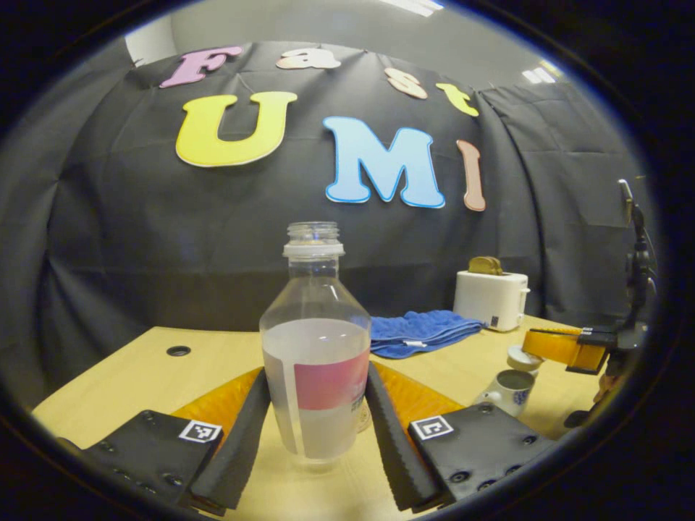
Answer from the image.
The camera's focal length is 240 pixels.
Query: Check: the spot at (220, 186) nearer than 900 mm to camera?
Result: Yes.
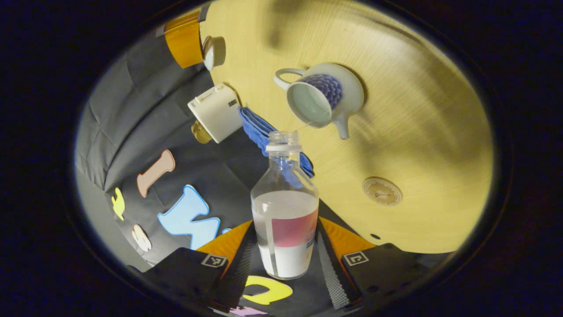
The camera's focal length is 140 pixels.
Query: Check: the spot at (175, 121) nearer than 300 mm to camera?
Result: No.
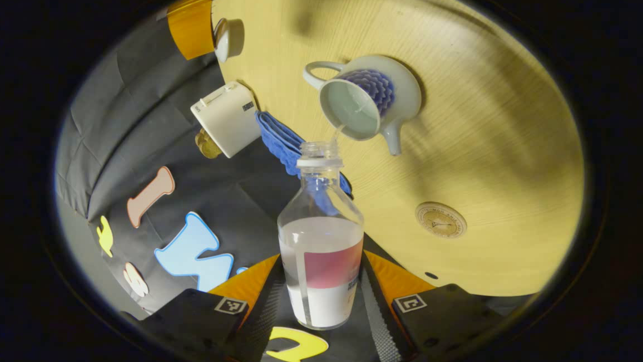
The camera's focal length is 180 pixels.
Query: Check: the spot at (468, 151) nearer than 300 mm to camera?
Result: Yes.
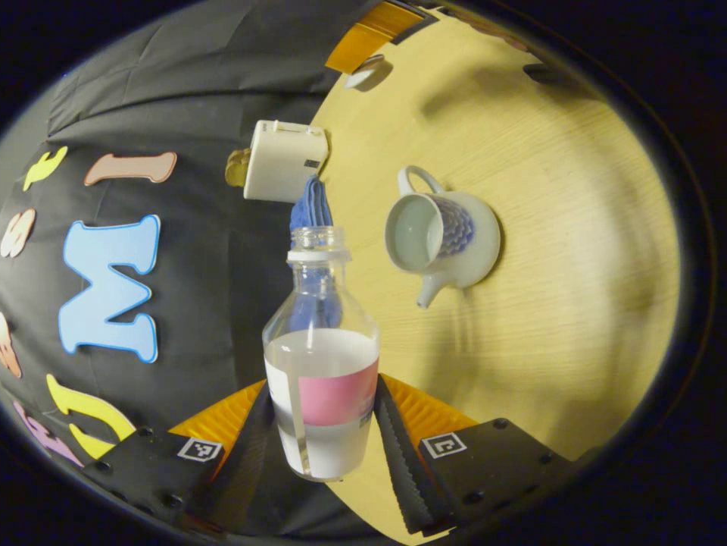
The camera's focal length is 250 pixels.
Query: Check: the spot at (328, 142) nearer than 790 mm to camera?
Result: Yes.
